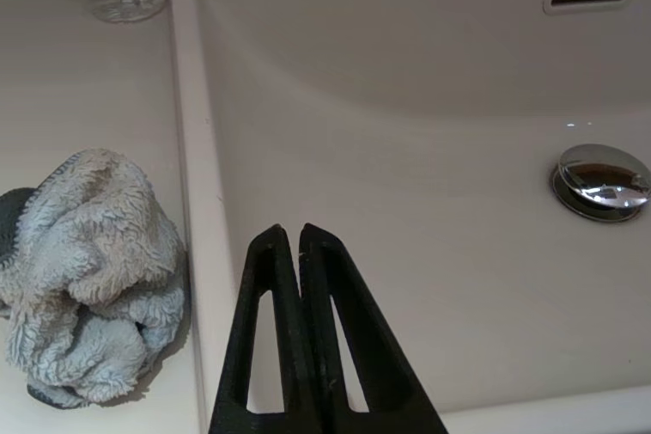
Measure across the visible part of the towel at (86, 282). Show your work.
True size ≈ 8.1 cm
Edge pixels: (16, 220), (163, 350)
Apparent size = √((163 − 16)² + (350 − 220)²) = 196 px
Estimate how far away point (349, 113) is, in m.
0.423
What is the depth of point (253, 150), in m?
0.363
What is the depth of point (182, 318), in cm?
25.1
